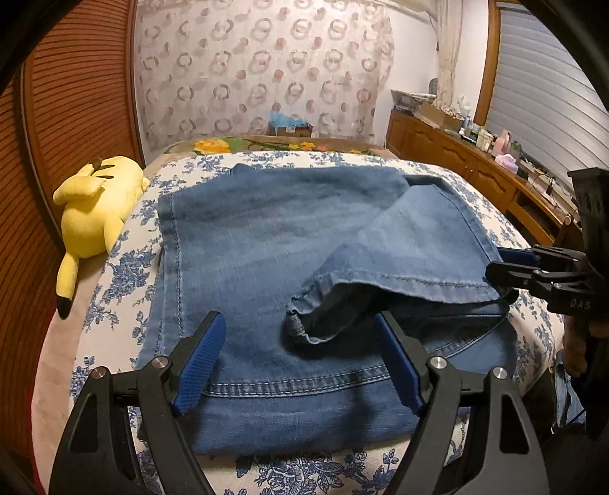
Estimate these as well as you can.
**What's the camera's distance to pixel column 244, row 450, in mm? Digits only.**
83

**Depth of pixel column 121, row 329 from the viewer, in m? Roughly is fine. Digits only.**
0.14

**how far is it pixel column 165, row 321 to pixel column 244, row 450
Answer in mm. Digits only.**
97

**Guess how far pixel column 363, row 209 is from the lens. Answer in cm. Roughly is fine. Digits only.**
22

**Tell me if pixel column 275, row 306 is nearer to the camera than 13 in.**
yes

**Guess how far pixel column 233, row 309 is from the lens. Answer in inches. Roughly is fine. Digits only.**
6

